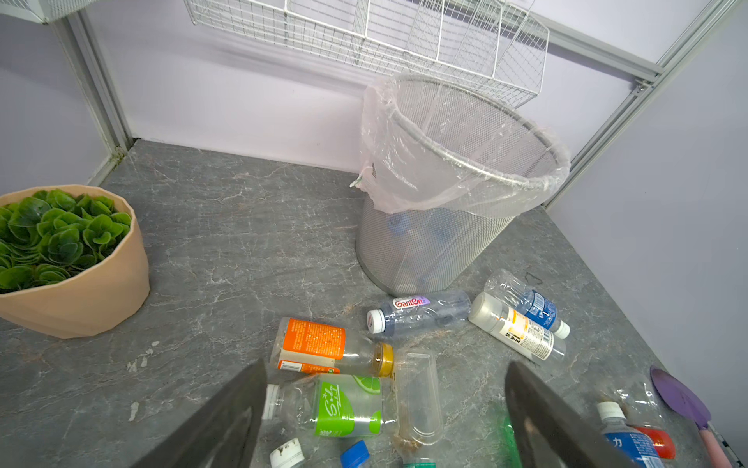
In the image, the sideways direction away from the lime-green-label bottle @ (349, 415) for the gripper is right.
Compared with the lime-green-label bottle, the green plant sits to the left in the photo.
The lime-green-label bottle is the target; the vertical direction the green plant needs to travel in the image is down.
